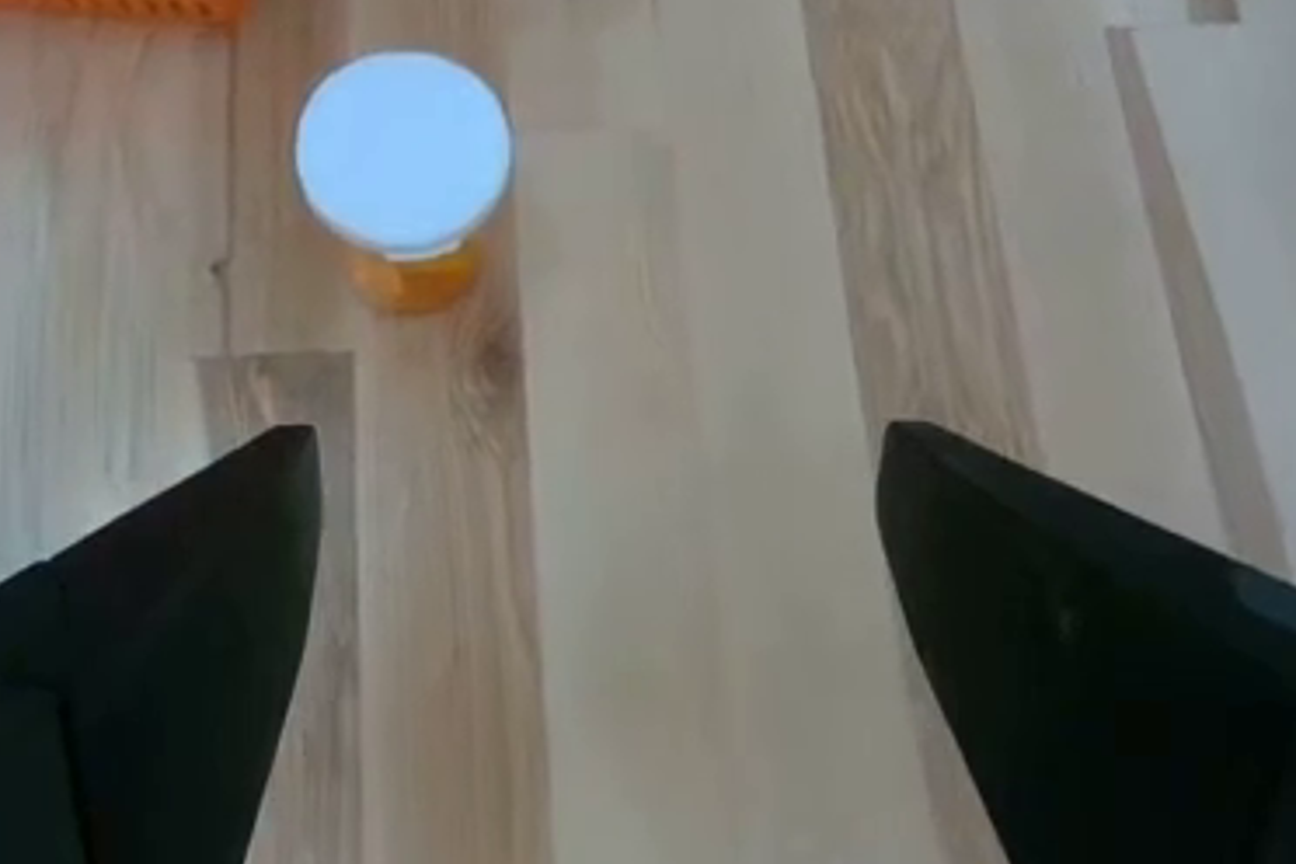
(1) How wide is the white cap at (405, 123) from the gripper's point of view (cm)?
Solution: I'd put it at 4.5 centimetres.
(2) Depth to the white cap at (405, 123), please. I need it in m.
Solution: 0.240 metres from the camera.
